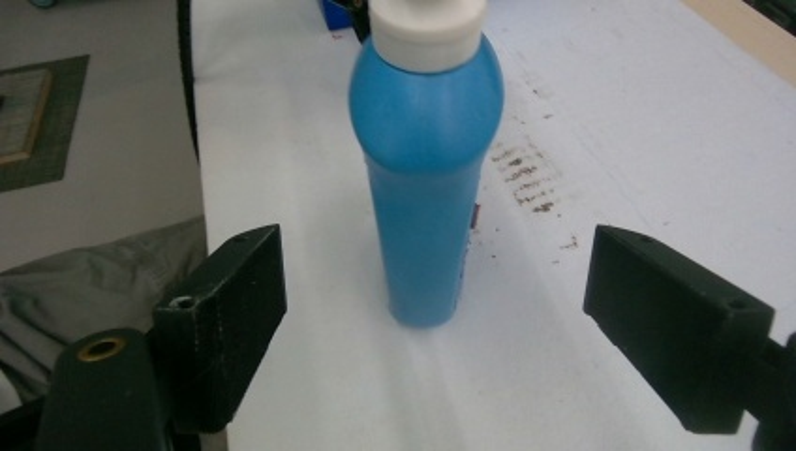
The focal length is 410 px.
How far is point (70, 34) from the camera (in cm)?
158.0
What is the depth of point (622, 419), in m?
0.222
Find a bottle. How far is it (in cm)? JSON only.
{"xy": [427, 79], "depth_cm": 11.8}
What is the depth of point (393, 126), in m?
0.121
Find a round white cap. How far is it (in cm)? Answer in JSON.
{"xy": [423, 31], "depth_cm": 10.7}
